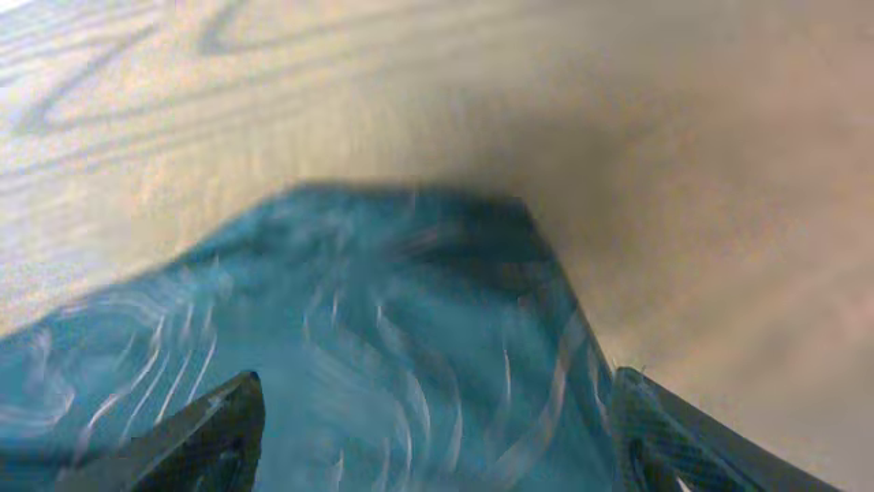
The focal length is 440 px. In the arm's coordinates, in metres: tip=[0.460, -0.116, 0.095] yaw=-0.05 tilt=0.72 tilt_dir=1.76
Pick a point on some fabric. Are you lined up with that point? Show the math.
Fabric: pixel (384, 295)
Going straight down, the gripper lands at: (480, 386)
Gap right in the image ≈ -0.045 m
Gap up in the image ≈ 0.040 m
Image right, in the arm's axes = (cos(yaw), sin(yaw)) = (cos(-0.05), sin(-0.05)) = (0.999, -0.050)
Image up, in the arm's axes = (-sin(yaw), cos(yaw)) = (0.050, 0.999)
Move = gap right * image right + gap up * image up = -0.045 * (0.999, -0.050) + 0.040 * (0.050, 0.999) = (-0.043, 0.042) m
New position = tip + move = (0.460, -0.116) + (-0.043, 0.042) = (0.417, -0.074) m
Distance to move = sqrt((-0.043)^2 + 0.042^2) = 0.060 m
Lined up (within 0.02 m)? 0.060 >= 0.02, so no
